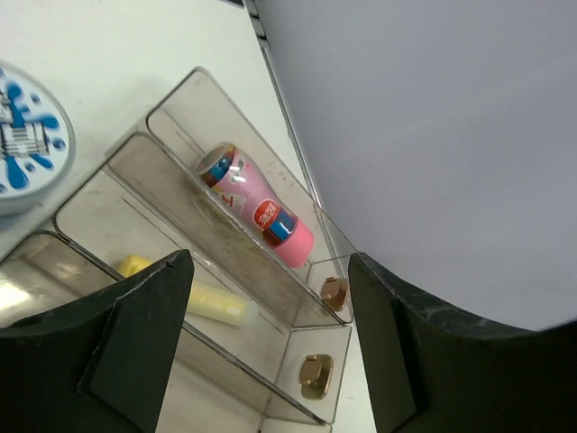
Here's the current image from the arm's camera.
1. Camera distance of the pink bottle at column 257, row 206? (Unit: centimeters) Roughly is fine.
29 centimeters
2. Camera distance of the surface at column 84, row 233? (Unit: centimeters) Roughly is fine.
22 centimeters
3. Camera distance of the yellow highlighter at column 203, row 298? (Unit: centimeters) Roughly is fine.
26 centimeters
4. Camera distance of the surface at column 28, row 107? (Unit: centimeters) Roughly is fine.
15 centimeters
5. Camera distance of the surface at column 171, row 293? (Unit: centimeters) Roughly is fine.
12 centimeters
6. Camera distance of the surface at column 553, row 182? (Unit: centimeters) Roughly is fine.
34 centimeters
7. Estimate the distance between the camera and the surface at column 288, row 152. (Unit: centimeters) Roughly is fine.
41 centimeters
8. What depth would a depth sensor at the camera report for the surface at column 496, row 165? (Unit: centimeters) Roughly is fine.
37 centimeters
